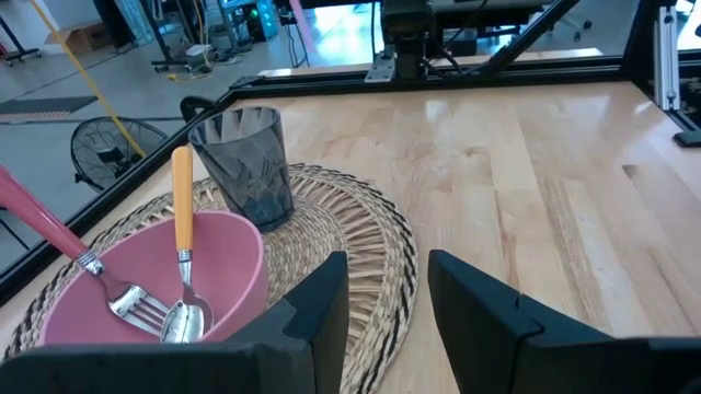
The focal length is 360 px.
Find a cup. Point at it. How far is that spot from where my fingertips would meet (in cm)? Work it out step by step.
Where the fingertips would meet: pixel (386, 262), depth ≈ 11.0 cm
Cup: pixel (237, 141), depth ≈ 31.7 cm
Forward = object depth - fingertip depth = 31.7 - 11.0 = 20.7 cm
Right of the fingertips ≈ -11.4 cm
Down from the fingertips ≈ -7.1 cm
Distance = √(forward² + right² + down²) = √(20.7² + (-11.4)² + (-7.1)²) = 24.7 cm
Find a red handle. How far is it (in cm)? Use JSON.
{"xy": [18, 200], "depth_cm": 24.7}
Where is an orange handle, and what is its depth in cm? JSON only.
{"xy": [181, 158], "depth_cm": 31.3}
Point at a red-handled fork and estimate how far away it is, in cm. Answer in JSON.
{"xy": [135, 305], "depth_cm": 28.4}
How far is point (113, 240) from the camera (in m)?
0.414
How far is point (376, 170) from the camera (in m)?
0.465
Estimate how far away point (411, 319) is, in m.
0.287
